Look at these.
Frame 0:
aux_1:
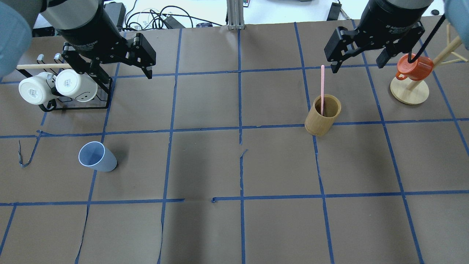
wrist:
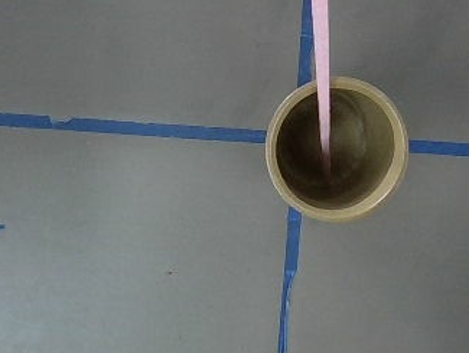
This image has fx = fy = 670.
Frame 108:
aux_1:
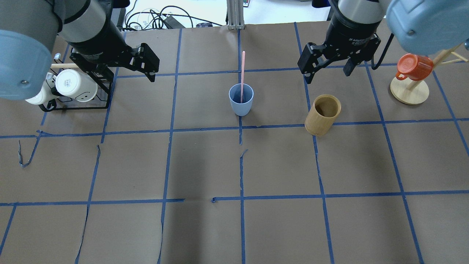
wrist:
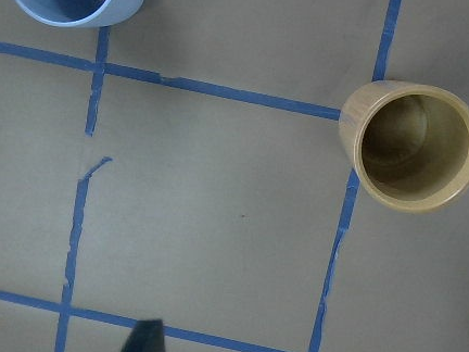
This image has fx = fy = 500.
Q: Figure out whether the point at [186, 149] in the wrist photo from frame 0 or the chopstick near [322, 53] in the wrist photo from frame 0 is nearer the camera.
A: the chopstick near [322, 53] in the wrist photo from frame 0
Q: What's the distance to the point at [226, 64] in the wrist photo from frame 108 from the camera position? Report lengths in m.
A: about 0.440 meters
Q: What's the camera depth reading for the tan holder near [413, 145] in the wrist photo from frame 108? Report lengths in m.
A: about 0.418 meters
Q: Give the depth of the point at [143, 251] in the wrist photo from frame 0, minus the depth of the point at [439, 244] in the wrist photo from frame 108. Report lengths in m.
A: 0.068 meters
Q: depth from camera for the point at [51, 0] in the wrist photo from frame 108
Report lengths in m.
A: about 0.392 meters
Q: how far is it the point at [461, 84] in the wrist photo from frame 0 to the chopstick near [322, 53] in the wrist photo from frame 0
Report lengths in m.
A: about 0.198 meters
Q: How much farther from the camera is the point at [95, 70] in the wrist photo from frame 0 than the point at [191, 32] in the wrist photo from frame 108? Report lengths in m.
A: 0.069 meters
